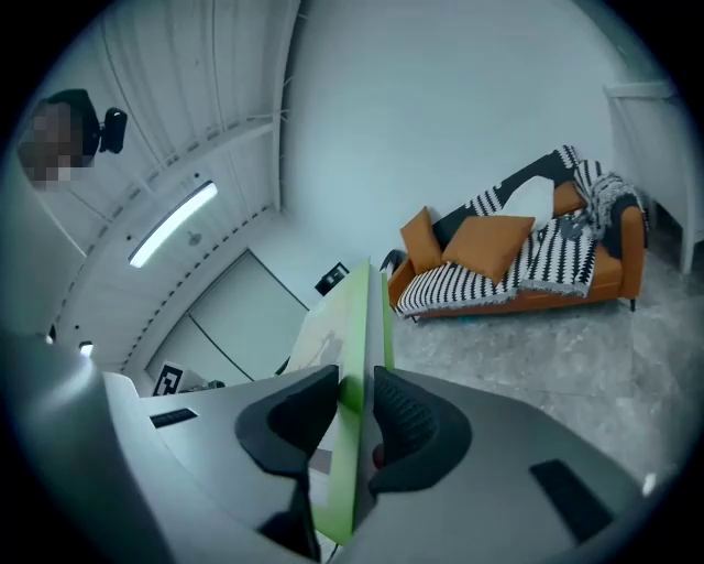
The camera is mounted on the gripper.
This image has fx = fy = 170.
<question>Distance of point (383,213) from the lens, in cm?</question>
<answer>It's 188.2 centimetres away.</answer>
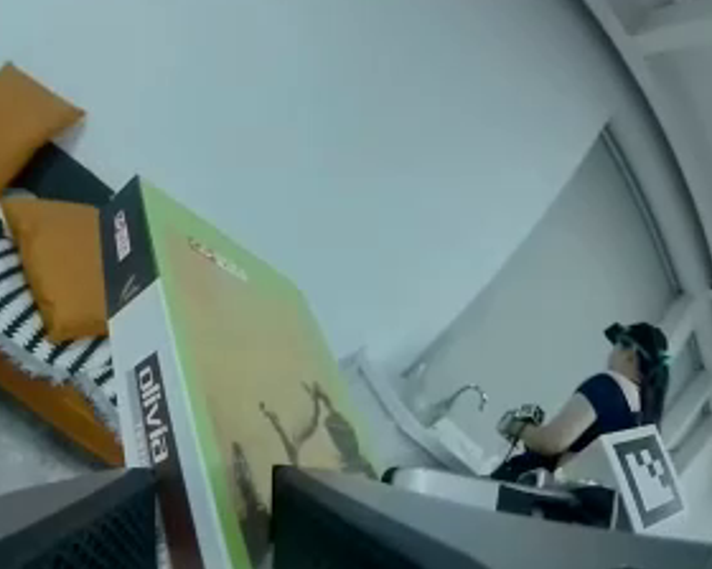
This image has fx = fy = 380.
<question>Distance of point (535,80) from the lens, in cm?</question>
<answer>It's 183.2 centimetres away.</answer>
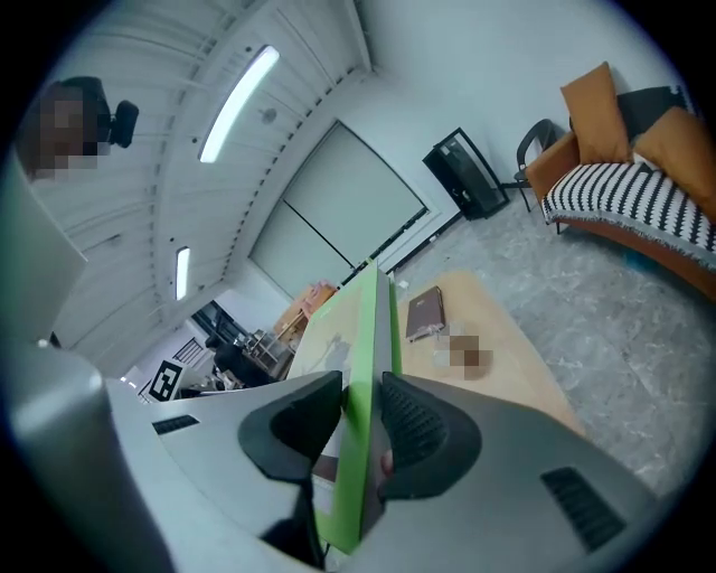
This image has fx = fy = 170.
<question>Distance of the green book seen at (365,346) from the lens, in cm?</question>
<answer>It's 12.4 centimetres away.</answer>
